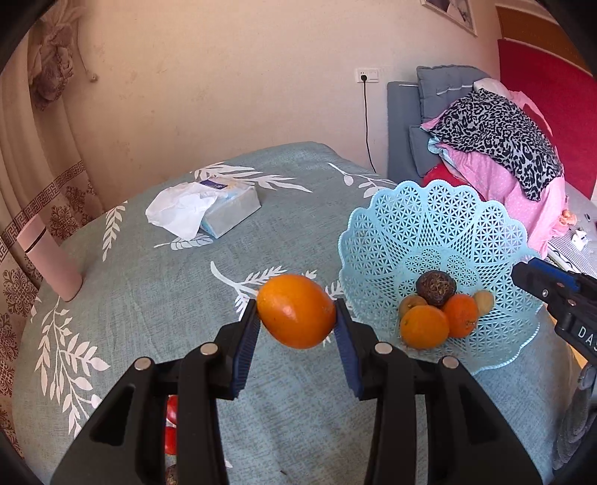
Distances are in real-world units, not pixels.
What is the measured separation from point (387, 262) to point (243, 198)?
0.22m

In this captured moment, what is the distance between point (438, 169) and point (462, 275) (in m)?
1.26

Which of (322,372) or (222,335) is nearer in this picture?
(222,335)

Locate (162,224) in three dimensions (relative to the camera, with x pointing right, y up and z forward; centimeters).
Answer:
(-20.6, 3.5, 31.3)

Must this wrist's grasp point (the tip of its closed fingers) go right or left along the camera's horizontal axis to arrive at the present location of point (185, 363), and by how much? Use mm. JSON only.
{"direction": "left", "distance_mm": 38}

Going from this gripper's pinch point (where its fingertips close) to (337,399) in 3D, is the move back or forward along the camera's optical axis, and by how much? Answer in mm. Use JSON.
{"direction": "forward", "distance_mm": 20}

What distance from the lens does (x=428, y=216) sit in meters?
0.24

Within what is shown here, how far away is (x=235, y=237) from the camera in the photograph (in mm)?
312

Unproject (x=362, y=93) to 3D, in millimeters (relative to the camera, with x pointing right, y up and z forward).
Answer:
(391, 904, 1093)

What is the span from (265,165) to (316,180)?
13.1 centimetres

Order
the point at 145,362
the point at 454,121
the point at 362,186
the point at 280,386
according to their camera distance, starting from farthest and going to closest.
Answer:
the point at 454,121 → the point at 362,186 → the point at 280,386 → the point at 145,362

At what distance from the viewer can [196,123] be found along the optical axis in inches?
33.61

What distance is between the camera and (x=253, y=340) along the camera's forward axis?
99 millimetres

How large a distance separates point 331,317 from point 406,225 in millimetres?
192

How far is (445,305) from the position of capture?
0.17 meters

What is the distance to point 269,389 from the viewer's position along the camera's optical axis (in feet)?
0.54

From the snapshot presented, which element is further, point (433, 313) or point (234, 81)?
point (234, 81)

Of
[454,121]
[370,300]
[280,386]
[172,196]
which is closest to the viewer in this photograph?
[280,386]

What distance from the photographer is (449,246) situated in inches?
9.11

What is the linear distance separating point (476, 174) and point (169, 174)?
1553 mm

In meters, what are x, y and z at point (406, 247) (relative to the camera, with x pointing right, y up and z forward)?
(0.129, -0.001, 0.245)

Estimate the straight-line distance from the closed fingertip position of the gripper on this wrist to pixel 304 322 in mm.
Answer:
29

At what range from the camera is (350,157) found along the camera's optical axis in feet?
4.34

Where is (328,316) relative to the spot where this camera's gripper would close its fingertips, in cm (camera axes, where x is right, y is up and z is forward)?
(1.6, 0.1, -2.4)

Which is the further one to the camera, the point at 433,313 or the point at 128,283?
the point at 128,283

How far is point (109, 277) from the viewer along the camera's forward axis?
285 mm

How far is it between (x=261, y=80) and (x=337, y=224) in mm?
952
